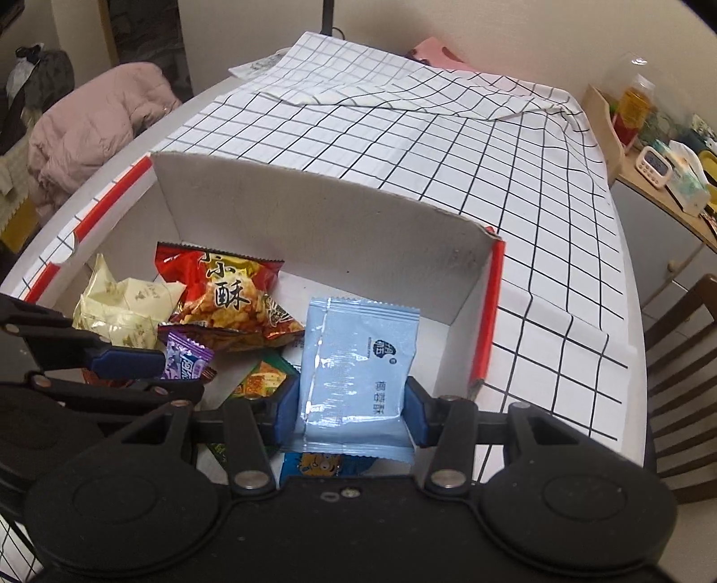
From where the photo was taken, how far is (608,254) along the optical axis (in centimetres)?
34.0

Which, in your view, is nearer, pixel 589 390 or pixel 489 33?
pixel 589 390

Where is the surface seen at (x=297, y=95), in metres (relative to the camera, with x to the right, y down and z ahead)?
(-0.092, -0.347, 0.471)

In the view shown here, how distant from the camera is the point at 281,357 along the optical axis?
23.1 centimetres

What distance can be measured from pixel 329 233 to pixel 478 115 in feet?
1.490

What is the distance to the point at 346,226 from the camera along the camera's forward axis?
0.226m

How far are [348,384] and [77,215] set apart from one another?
456 mm

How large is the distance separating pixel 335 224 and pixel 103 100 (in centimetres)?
99.6

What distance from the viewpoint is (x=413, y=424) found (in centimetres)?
11.2

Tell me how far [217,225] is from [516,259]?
297mm

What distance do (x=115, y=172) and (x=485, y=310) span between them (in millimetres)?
517

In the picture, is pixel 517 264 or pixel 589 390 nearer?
pixel 589 390

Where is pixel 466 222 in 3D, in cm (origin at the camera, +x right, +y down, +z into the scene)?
(6.8, -5.0, 18.8)

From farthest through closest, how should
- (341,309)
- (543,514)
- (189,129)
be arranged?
1. (189,129)
2. (341,309)
3. (543,514)

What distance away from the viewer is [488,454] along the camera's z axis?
213 millimetres

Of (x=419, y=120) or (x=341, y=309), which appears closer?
(x=341, y=309)

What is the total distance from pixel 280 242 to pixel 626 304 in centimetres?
39.0

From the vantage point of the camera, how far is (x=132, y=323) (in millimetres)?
174

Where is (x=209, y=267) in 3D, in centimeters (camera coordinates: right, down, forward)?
(-9.3, -2.4, 20.1)

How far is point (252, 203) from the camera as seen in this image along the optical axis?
236 millimetres

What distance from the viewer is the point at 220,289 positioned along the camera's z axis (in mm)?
192

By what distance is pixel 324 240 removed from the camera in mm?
245

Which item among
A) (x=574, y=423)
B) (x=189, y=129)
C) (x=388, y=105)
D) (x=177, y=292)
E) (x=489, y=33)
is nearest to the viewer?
(x=177, y=292)
